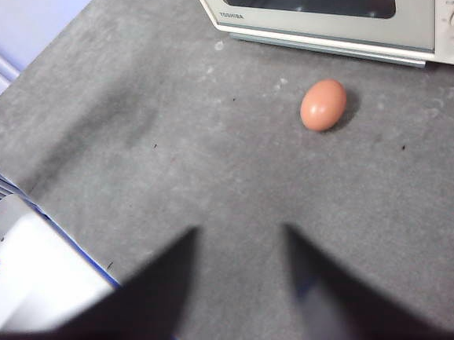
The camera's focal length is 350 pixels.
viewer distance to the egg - 351 millimeters.
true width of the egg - 44 millimeters.
